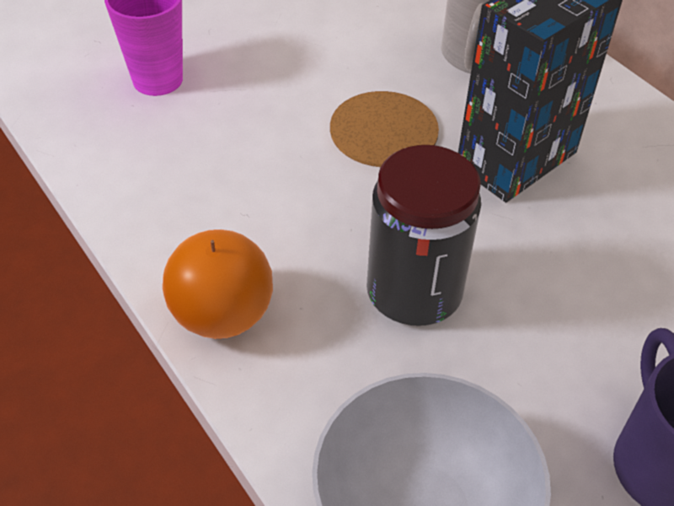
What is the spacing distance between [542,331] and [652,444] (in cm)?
14.6

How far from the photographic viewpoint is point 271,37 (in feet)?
2.956

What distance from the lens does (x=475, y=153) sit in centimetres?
75.4

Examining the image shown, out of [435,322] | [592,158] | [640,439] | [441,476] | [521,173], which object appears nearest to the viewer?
[640,439]

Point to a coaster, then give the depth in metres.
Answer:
[381, 126], 0.812 metres

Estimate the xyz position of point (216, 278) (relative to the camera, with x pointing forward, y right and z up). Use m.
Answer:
(0.612, -0.082, -0.018)

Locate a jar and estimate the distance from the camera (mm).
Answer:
[422, 234], 591 mm

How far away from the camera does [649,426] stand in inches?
21.28

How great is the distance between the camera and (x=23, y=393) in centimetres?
149.5

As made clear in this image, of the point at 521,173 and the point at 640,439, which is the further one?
the point at 521,173

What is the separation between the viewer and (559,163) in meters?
0.785

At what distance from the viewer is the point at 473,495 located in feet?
1.907

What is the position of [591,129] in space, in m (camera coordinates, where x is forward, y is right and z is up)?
(0.819, 0.233, 0.113)

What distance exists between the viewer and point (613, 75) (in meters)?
0.870

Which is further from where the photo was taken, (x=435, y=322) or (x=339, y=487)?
(x=435, y=322)

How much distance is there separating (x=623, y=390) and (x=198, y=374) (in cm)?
30.5

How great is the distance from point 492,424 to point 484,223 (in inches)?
8.28

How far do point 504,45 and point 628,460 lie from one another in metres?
0.306

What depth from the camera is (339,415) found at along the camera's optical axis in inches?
22.33
